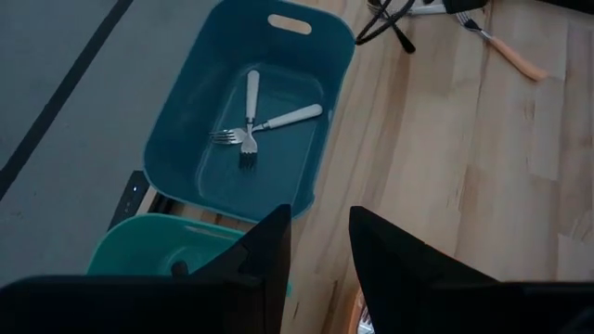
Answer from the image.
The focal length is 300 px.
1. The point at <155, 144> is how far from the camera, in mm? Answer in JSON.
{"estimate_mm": 321}
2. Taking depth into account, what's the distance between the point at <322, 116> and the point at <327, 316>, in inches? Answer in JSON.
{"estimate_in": 10.8}
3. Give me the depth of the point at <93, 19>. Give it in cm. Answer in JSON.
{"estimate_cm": 153.8}
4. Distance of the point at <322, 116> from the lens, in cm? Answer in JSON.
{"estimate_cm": 45.2}
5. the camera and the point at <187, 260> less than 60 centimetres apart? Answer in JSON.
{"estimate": true}
